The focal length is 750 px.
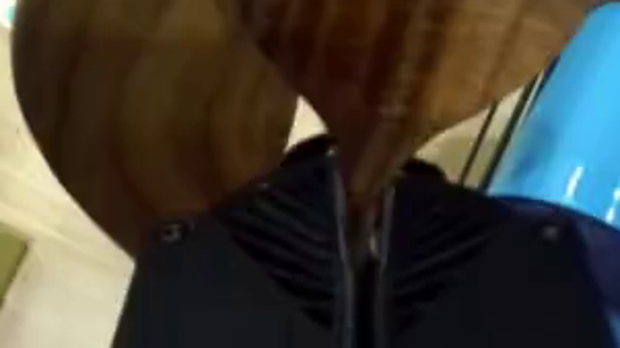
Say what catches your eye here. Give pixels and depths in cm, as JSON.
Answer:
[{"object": "blue cup", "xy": [606, 108], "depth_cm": 29.0}]

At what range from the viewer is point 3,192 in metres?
0.381

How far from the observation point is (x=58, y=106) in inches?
6.70

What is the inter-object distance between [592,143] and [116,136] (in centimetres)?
18.5

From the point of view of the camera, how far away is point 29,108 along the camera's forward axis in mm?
168

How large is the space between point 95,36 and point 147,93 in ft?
0.062

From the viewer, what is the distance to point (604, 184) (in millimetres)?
274

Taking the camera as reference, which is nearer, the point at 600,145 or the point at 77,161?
the point at 77,161

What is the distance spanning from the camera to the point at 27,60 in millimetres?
161

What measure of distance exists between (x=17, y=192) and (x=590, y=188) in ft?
0.880

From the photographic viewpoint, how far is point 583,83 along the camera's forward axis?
30.2cm

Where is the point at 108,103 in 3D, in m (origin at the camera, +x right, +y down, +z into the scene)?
(-0.046, -0.016, 0.175)

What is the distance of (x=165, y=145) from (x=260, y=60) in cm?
3.1

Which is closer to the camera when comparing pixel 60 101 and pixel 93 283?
pixel 60 101

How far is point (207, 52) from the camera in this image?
17.8 cm

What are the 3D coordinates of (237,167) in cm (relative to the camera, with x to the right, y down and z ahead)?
(-2.0, -0.2, 20.9)

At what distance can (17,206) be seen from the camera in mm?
378
